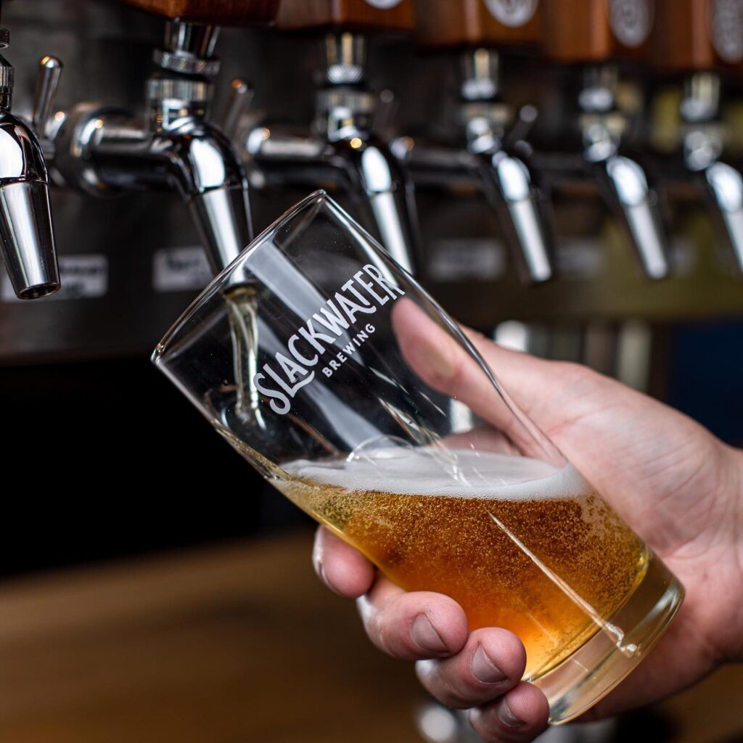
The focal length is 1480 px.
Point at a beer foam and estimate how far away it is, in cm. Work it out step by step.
Position in the image: (444, 473)
Edge pixels: (284, 466), (585, 480)
Span in the image = sqrt((585 - 284)^2 + (480 - 466)^2) = 301 px
Physical span ≈ 8.8 cm
Depth = focal length * physical span / span in the image = 1480 * 8.8 / 301 = 43.3 cm
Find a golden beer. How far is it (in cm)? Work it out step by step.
Position in the image: (485, 539)
Edge pixels: (285, 465), (630, 593)
Span in the image = sqrt((630 - 285)^2 + (593 - 465)^2) = 368 px
Physical span ≈ 10.9 cm
Depth = focal length * physical span / span in the image = 1480 * 10.9 / 368 = 43.8 cm
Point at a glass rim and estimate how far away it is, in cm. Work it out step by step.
Position in the image: (230, 268)
Edge pixels: (150, 355), (323, 189)
Span in the image = sqrt((323 - 150)^2 + (355 - 189)^2) = 240 px
Physical span ≈ 6.7 cm
Depth = focal length * physical span / span in the image = 1480 * 6.7 / 240 = 41.3 cm
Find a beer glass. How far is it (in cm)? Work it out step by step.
Position in the image: (416, 451)
Edge pixels: (227, 269), (640, 659)
Span in the image = sqrt((640 - 227)^2 + (659 - 269)^2) = 568 px
Physical span ≈ 16.6 cm
Depth = focal length * physical span / span in the image = 1480 * 16.6 / 568 = 43.3 cm
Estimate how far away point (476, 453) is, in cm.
44.1
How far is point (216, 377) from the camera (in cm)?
41.9
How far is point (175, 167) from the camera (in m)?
0.473
